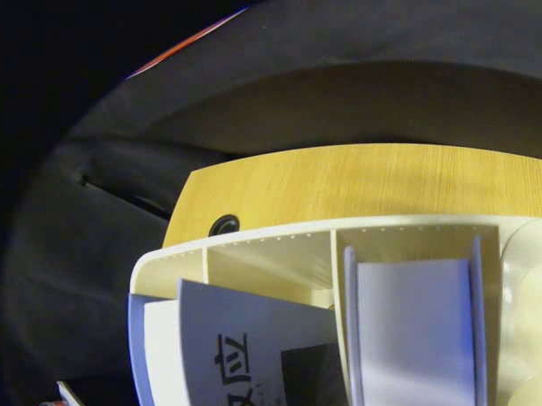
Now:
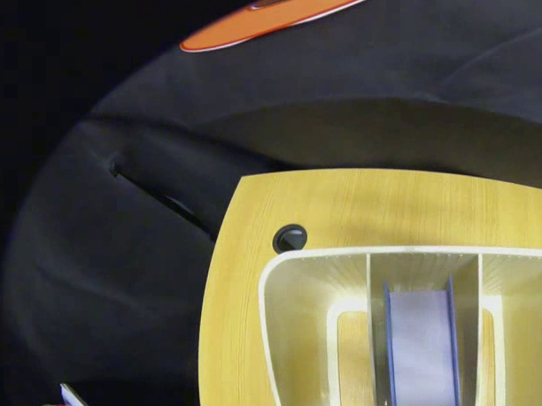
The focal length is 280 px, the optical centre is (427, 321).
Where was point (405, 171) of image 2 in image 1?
[348, 145]
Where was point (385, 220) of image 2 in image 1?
[320, 200]
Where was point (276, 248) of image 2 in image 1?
[217, 236]
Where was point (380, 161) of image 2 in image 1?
[319, 137]
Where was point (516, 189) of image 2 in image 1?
[482, 155]
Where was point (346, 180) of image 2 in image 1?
[286, 161]
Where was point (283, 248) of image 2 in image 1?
[224, 234]
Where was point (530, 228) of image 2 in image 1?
[498, 199]
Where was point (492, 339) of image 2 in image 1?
hidden
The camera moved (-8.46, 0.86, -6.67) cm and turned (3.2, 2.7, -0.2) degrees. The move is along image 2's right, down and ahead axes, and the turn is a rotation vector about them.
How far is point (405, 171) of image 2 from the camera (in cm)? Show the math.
Same point in image 1: (348, 145)
Lens distortion: too large to triangulate
Estimated depth ≈ 37.1 cm
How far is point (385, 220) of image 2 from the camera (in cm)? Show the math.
Same point in image 1: (320, 200)
Lens distortion: too large to triangulate
Estimated depth ≈ 36.2 cm
